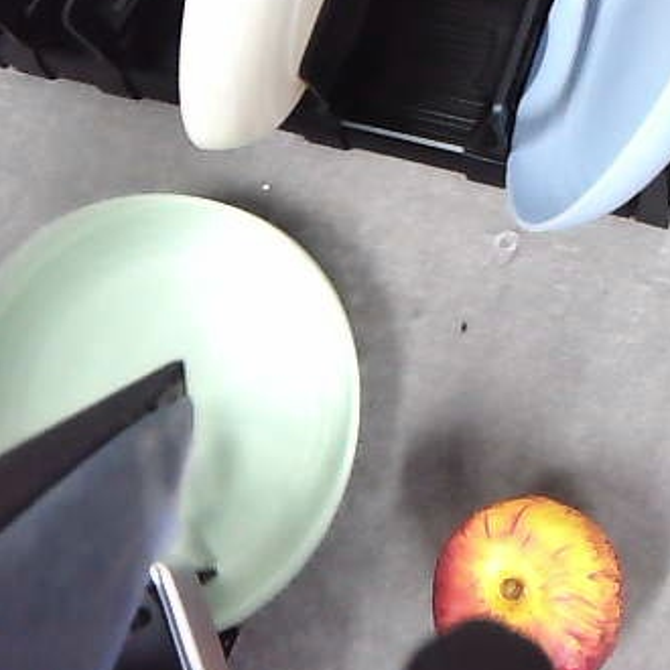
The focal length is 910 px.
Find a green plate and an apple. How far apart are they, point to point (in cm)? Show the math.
Green plate: pixel (132, 285), depth ≈ 46.8 cm
Apple: pixel (528, 563), depth ≈ 33.1 cm
Difference across the image ≈ 21.2 cm
Depth difference = 46.8 - 33.1 = 13.7 cm
Distance = √(difference across the image² + depth difference²) = √(21.2² + 13.7²) = 25.2 cm
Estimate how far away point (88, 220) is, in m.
0.457
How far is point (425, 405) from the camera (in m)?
0.420
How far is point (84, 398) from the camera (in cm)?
45.4
